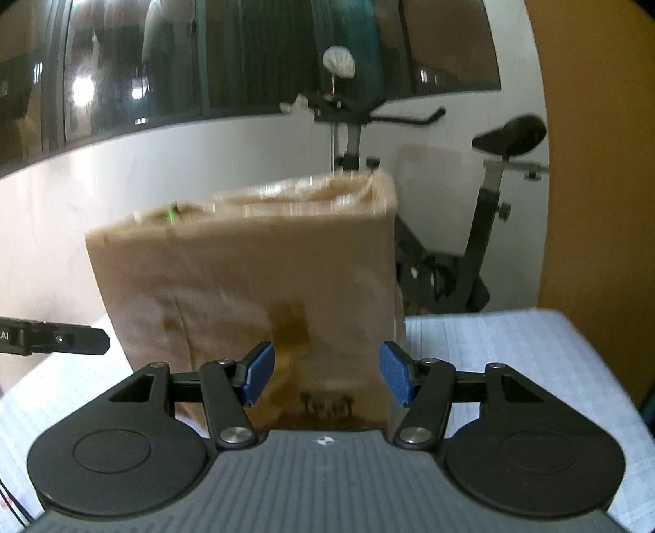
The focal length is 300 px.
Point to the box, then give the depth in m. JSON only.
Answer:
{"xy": [246, 287], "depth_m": 0.214}

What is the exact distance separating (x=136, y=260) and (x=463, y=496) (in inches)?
10.65

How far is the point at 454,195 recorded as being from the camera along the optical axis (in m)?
1.149

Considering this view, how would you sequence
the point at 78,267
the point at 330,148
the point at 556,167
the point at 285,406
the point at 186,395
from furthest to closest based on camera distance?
1. the point at 330,148
2. the point at 78,267
3. the point at 556,167
4. the point at 285,406
5. the point at 186,395

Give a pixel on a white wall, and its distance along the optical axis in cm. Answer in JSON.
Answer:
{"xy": [82, 213], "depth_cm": 86.6}

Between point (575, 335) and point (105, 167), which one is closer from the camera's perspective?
point (575, 335)

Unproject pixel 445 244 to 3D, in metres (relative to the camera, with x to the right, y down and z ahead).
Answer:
(0.517, -0.126, 1.256)

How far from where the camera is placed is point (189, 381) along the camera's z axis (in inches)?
3.35

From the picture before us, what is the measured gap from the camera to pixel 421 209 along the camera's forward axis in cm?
130.1

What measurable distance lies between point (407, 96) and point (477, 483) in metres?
1.559

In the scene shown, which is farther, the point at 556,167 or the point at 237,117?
the point at 237,117

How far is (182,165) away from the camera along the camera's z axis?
3.585 feet

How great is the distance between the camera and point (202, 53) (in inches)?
43.63

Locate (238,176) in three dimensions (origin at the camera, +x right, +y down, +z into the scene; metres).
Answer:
(-0.387, -0.424, 1.261)

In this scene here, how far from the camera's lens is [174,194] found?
1.097m

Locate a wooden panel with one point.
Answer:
(594, 164)

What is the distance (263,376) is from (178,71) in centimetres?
155.2

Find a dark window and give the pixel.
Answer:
(164, 62)

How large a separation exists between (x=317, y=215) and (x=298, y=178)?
135.3cm

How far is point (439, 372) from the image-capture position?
8.6 cm

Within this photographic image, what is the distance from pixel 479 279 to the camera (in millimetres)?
956
